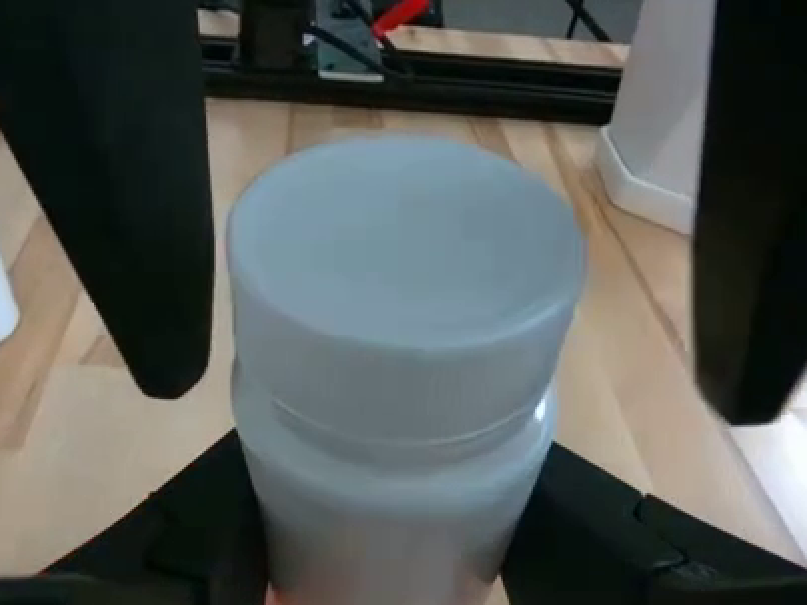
Question: Hey, how wide's the cap seen at x=406, y=252 (cm)?
Answer: Just about 3.0 cm.

